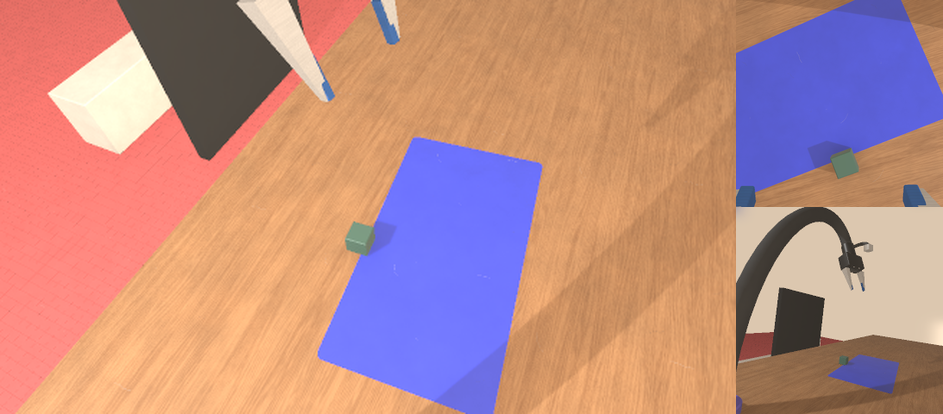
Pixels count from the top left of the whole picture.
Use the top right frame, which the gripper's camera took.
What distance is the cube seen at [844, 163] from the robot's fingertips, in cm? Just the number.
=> 29.8
